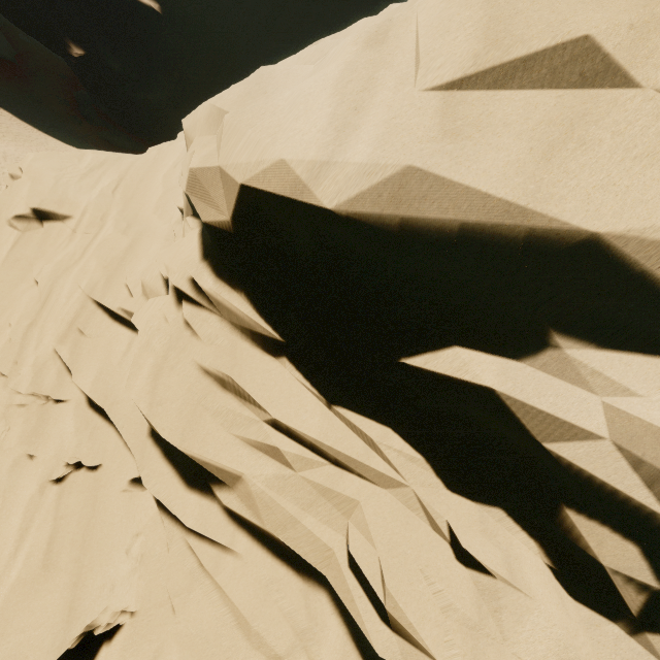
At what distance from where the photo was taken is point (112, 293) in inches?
371

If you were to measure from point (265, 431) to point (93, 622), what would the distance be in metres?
5.51

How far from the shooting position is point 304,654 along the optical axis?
565cm

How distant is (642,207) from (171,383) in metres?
6.51

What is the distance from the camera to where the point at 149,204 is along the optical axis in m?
13.8

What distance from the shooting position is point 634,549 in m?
3.24

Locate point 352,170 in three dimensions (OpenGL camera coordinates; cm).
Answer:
(21, 150, -310)

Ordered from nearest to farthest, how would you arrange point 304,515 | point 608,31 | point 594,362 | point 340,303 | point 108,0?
point 608,31, point 594,362, point 340,303, point 304,515, point 108,0

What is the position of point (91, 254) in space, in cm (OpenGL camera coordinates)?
(-823, 261, -1138)

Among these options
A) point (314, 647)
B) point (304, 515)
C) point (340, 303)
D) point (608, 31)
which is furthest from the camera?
point (314, 647)

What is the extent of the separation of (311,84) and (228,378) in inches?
163

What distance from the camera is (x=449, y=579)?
4199 mm

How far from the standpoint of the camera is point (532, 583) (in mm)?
3957

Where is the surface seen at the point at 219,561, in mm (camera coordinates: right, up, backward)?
(-2088, -4360, -6215)

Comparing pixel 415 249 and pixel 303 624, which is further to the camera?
pixel 303 624

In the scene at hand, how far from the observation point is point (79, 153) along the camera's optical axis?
50.1 ft

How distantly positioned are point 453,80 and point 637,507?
428cm

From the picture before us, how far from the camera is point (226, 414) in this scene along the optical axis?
5.45 meters

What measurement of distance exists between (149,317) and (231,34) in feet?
127

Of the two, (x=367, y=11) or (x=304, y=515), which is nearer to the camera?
(x=304, y=515)

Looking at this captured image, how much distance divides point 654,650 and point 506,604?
1.36m

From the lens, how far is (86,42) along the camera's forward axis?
29.3 metres

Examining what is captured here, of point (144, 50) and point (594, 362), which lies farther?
point (144, 50)
